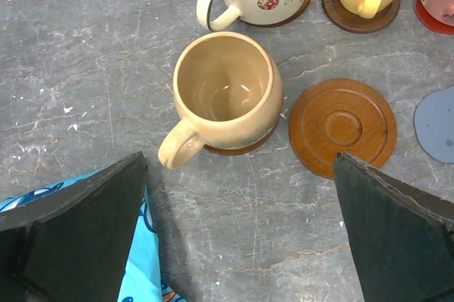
> Suppose the planner flips the frame vertically. Which side, right or left, holds the ringed brown coaster located at (342, 120)?
right
> Should a planner that only sees the left half of the picture be able to grasp the ringed brown coaster located at (342, 120)?
no
